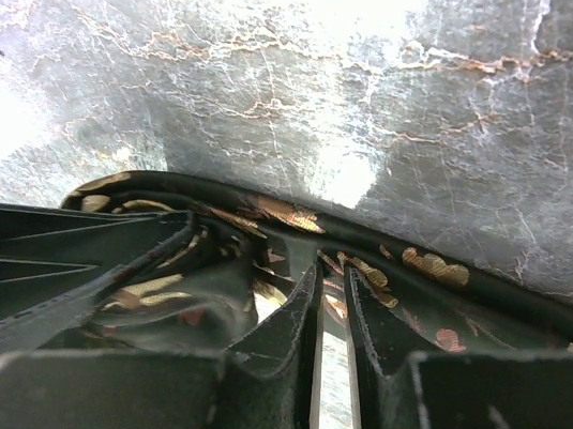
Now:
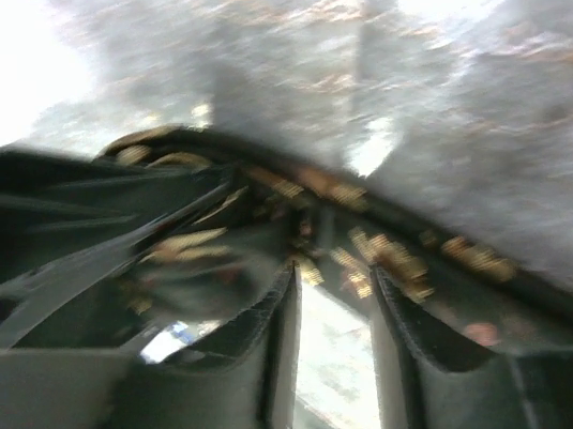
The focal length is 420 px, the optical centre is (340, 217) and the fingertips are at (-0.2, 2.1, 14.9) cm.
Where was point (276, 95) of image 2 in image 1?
[214, 124]
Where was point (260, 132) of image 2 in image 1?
[206, 160]
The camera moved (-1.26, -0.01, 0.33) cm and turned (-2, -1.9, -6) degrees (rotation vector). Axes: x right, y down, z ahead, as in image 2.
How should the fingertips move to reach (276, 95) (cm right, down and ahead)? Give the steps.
In image 1: (214, 124)
Lens distortion: small
Corrected for the turn = (214, 124) rotated by (2, 1.9, 6) degrees = (239, 97)
Shift in x = 239 − 276 = -37 px
Pixels from centre = 239 − 340 = -101 px
Depth = (focal length × move right − pixels from centre × move ahead) ÷ shift = (420 × (-1.26) − (-101) × 0.33) ÷ (-37) = (-529.2 − (-33.33)) ÷ (-37) = -495.87 ÷ (-37) = 13.4 cm
Right of the camera = (x − centre x) × depth ÷ focal length = (276 − 340) × 13.4 ÷ 420 = -2.0 cm
Down from the camera = (y − centre y) × depth ÷ focal length = (95 − 217) × 13.4 ÷ 420 = -3.9 cm
From the fingertips = (right, down, depth) − fingertips = (-2.0, -3.9, 13.4) − (-0.2, 2.1, 14.9) = (-1.8, -6.0, -1.5) cm
Would closing now pinch that exact spot? no
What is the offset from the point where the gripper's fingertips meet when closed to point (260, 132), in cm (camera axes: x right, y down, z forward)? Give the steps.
In image 1: (206, 160)
Lens distortion: small
Corrected for the turn = (206, 160) rotated by (2, 1.9, 6) degrees = (228, 133)
Shift in x = 228 − 260 = -32 px
Pixels from centre = 228 − 340 = -112 px
Depth = (focal length × move right − pixels from centre × move ahead) ÷ shift = (420 × (-1.26) − (-112) × 0.33) ÷ (-32) = (-529.2 − (-36.96)) ÷ (-32) = -492.24 ÷ (-32) = 15.4 cm
Right of the camera = (x − centre x) × depth ÷ focal length = (260 − 340) × 15.4 ÷ 420 = -2.9 cm
Down from the camera = (y − centre y) × depth ÷ focal length = (132 − 217) × 15.4 ÷ 420 = -3.1 cm
From the fingertips = (right, down, depth) − fingertips = (-2.9, -3.1, 15.4) − (-0.2, 2.1, 14.9) = (-2.7, -5.2, 0.5) cm
Would closing now pinch that exact spot? no
